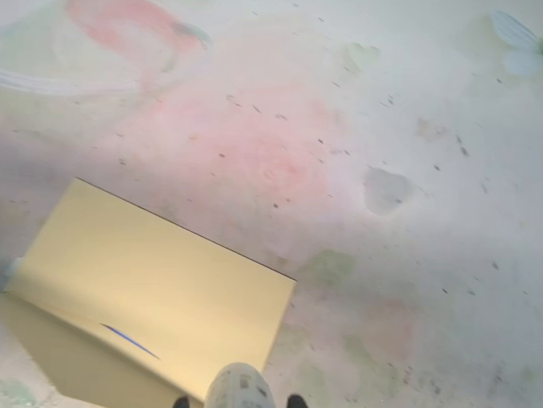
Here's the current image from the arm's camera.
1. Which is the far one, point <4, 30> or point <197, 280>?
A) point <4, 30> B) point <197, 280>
A
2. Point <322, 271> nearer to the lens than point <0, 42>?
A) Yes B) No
A
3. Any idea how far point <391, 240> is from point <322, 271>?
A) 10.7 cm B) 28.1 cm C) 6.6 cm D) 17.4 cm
C
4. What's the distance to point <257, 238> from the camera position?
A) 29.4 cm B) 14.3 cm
A
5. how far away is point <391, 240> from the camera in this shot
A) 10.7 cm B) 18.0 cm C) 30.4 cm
C
